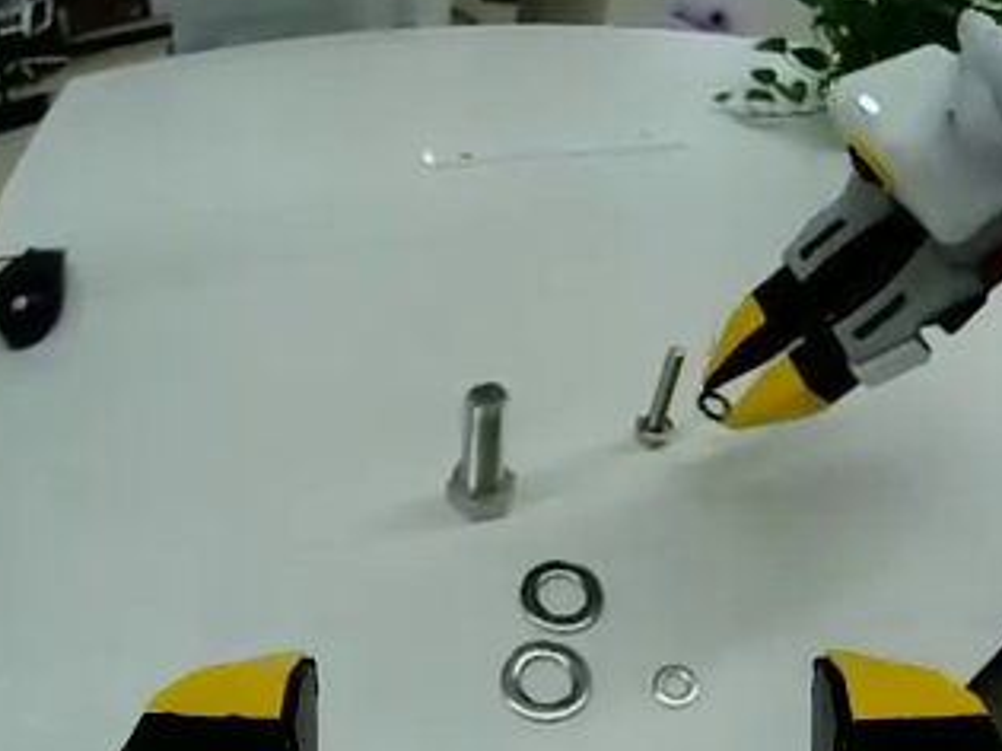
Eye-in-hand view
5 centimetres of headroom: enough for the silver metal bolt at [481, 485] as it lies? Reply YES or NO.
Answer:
NO
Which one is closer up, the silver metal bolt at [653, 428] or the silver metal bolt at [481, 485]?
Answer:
The silver metal bolt at [481, 485]
